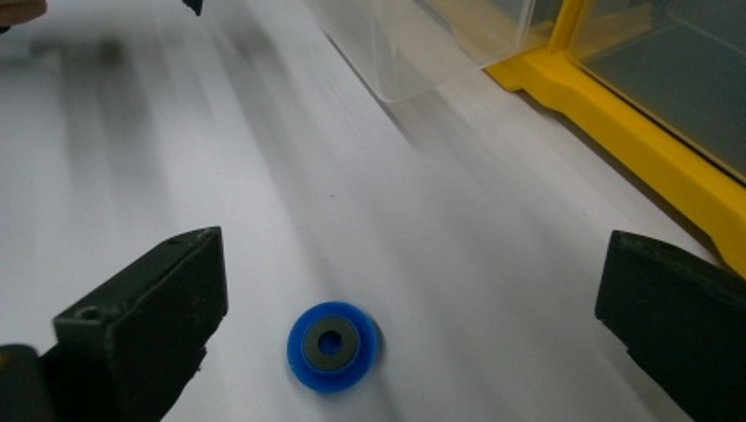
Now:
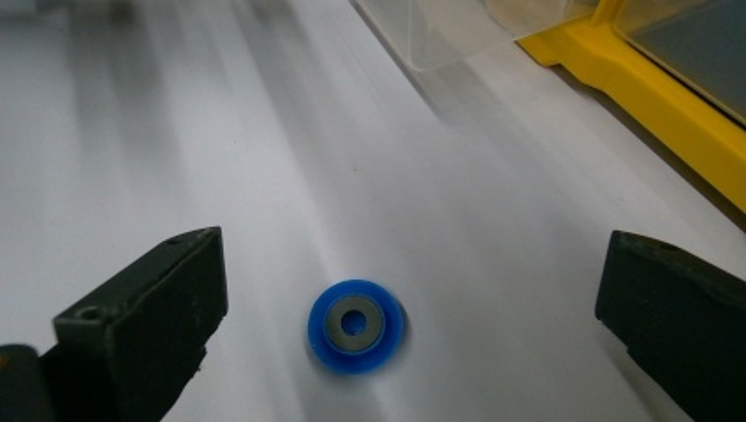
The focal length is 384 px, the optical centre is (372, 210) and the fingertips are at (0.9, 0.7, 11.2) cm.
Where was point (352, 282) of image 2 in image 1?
[329, 304]
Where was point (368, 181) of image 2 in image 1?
[345, 207]
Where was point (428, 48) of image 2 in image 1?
[400, 78]
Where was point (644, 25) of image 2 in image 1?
[595, 52]
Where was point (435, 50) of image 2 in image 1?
[407, 80]
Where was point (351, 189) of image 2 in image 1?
[328, 215]
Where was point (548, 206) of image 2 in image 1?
[517, 223]
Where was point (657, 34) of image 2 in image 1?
[607, 60]
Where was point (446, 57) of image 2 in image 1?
[418, 86]
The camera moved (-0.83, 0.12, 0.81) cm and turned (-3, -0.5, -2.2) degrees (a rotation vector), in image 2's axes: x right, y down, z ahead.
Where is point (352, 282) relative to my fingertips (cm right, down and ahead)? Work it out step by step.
In image 1: (329, 304)
Lens distortion: small
Without the rotation = (329, 304) rotated by (3, 0.5, 2.2) degrees = (330, 281)
Disparity in x = 330 - 352 = -22 px
Pixels from centre = 330 - 372 = -42 px
Depth = (focal length * move right - pixels from centre * move ahead) / disparity = (384 * (-0.83) - (-42) * 0.81) / (-22) = (-318.72 - (-34.02)) / (-22) = -284.7 / (-22) = 12.9 cm
Right of the camera = (x - centre x) * depth / focal length = (352 - 372) * 12.9 / 384 = -0.7 cm
Down from the camera = (y - centre y) * depth / focal length = (282 - 210) * 12.9 / 384 = 2.4 cm
Offset = (right, down, depth) - fingertips = (-0.7, 2.4, 12.9) - (0.9, 0.7, 11.2) = (-1.6, 1.7, 1.7) cm
Is that point where the fingertips would close? no
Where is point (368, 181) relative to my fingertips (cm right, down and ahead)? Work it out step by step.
In image 1: (345, 207)
Lens distortion: small
Without the rotation = (345, 207) rotated by (3, 0.5, 2.2) degrees = (349, 186)
Disparity in x = 349 - 368 = -19 px
Pixels from centre = 349 - 372 = -23 px
Depth = (focal length * move right - pixels from centre * move ahead) / disparity = (384 * (-0.83) - (-23) * 0.81) / (-19) = (-318.72 - (-18.63)) / (-19) = -300.09 / (-19) = 15.8 cm
Right of the camera = (x - centre x) * depth / focal length = (368 - 372) * 15.8 / 384 = -0.2 cm
Down from the camera = (y - centre y) * depth / focal length = (181 - 210) * 15.8 / 384 = -1.2 cm
Offset = (right, down, depth) - fingertips = (-0.2, -1.2, 15.8) - (0.9, 0.7, 11.2) = (-1.1, -1.9, 4.6) cm
Is that point where the fingertips would close? no
